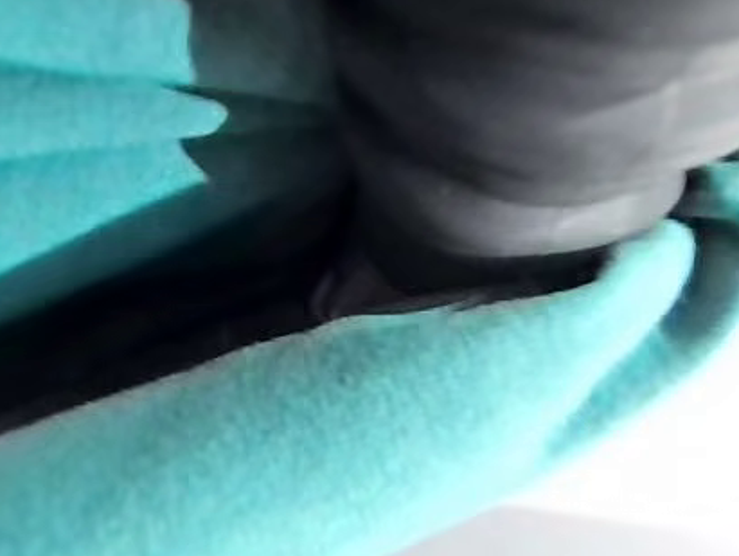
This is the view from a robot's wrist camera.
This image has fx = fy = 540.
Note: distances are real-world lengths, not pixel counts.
Operator: What's the distance between point x=655, y=13 and point x=655, y=98? Roughly is fine.
Robot: 1 cm
Operator: Say the depth of point x=525, y=155.
A: 5 cm B: 16 cm C: 7 cm D: 11 cm
Robot: C
Operator: Estimate the camera's range to point x=730, y=107.
A: 63 cm B: 6 cm C: 29 cm D: 14 cm
Robot: B
Operator: Point x=549, y=197 is less than 13 cm from camera, true?
A: Yes B: No
Robot: A
Operator: Not the pixel distance, the real one: how far is point x=592, y=65 from point x=299, y=6?
A: 4 cm B: 5 cm
Robot: A
Operator: From where this photo was taken, how far away is point x=655, y=98?
A: 7 cm B: 4 cm C: 12 cm
Robot: A
Operator: Give me the range from the camera to point x=592, y=65.
A: 12 cm B: 7 cm
Robot: B
